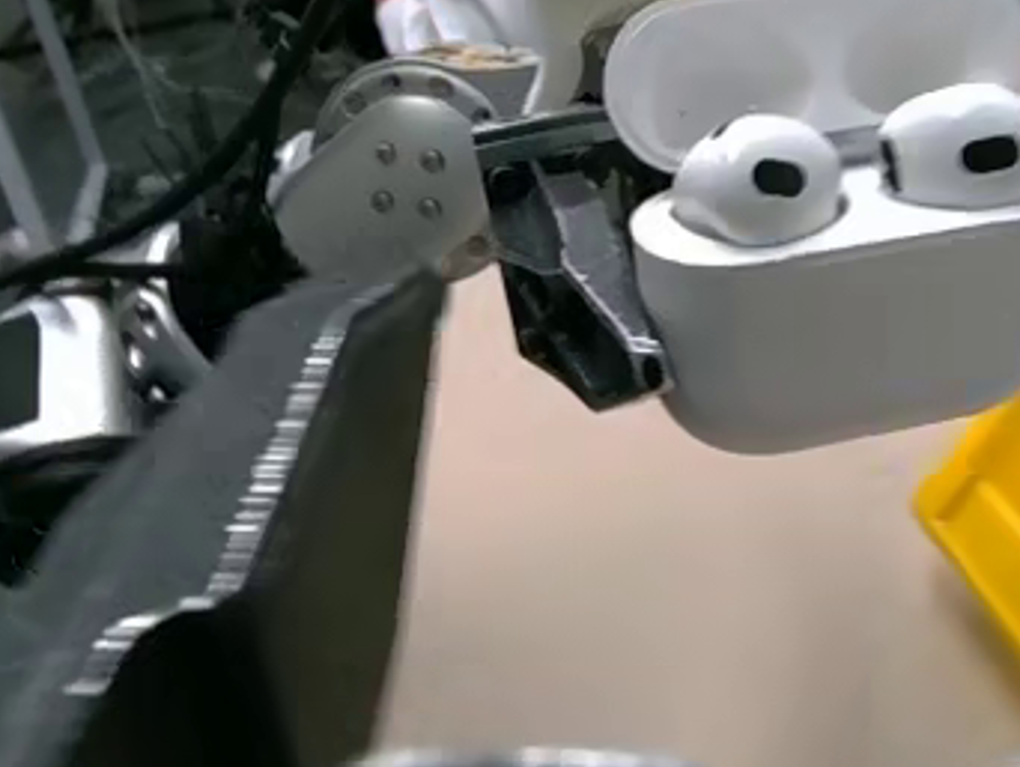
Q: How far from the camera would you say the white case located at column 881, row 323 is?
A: 12.8 centimetres.
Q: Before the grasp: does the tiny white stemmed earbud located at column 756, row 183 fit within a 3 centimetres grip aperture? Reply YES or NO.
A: YES.
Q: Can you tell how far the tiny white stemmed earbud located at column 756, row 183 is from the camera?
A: 12.3 centimetres.
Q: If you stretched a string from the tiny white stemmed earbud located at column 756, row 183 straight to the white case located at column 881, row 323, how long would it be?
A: 2.1 centimetres.
